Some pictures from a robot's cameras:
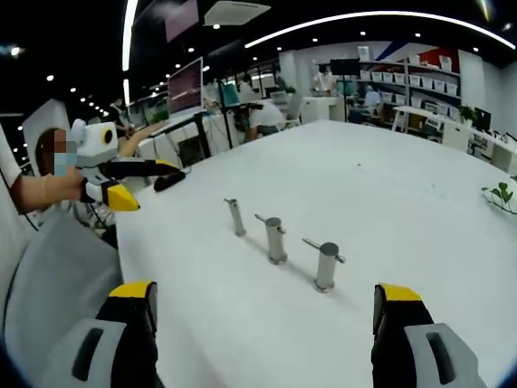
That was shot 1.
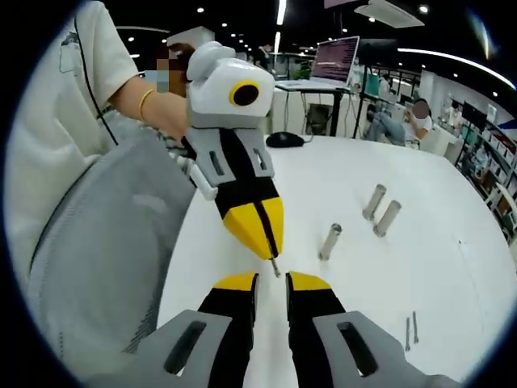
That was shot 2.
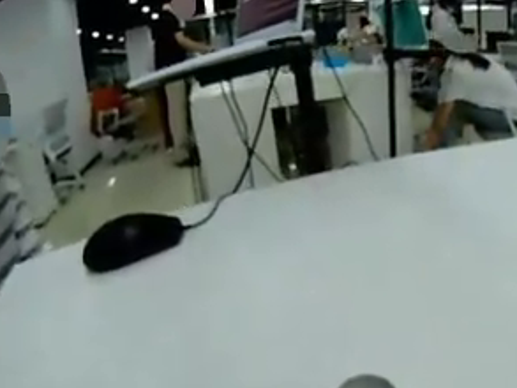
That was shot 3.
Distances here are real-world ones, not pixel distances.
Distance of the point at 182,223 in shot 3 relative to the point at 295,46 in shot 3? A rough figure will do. 27 centimeters.
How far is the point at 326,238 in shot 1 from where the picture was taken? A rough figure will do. 27 centimeters.
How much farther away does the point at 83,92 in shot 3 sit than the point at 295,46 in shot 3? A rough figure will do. 371 centimeters.
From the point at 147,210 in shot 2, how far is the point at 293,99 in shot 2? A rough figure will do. 191 centimeters.
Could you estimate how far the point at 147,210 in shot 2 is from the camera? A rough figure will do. 22 centimeters.
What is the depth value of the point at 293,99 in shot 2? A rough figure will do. 169 centimeters.
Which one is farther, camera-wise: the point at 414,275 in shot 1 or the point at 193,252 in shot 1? The point at 193,252 in shot 1.
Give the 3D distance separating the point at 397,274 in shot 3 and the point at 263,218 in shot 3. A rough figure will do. 16 centimeters.
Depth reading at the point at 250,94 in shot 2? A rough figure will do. 12 centimeters.
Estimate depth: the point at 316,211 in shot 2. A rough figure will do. 28 centimeters.
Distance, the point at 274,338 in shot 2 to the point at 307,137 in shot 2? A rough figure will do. 53 centimeters.
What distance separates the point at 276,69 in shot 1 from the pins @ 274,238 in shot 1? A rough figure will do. 670 centimeters.
